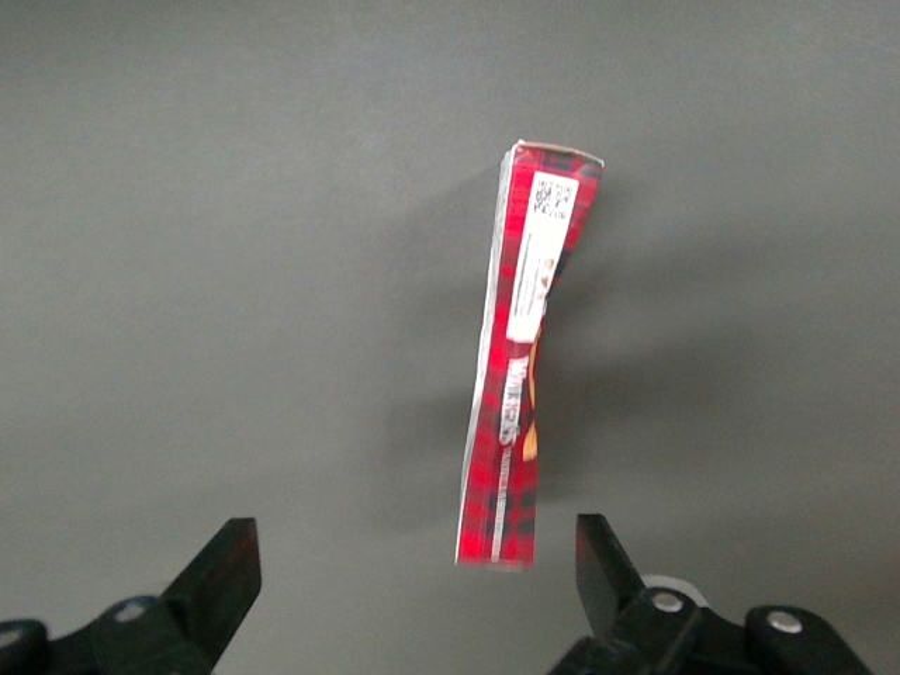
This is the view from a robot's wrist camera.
### What's the distance from the claw tips to the red cookie box at (519,369)?
10.4 centimetres

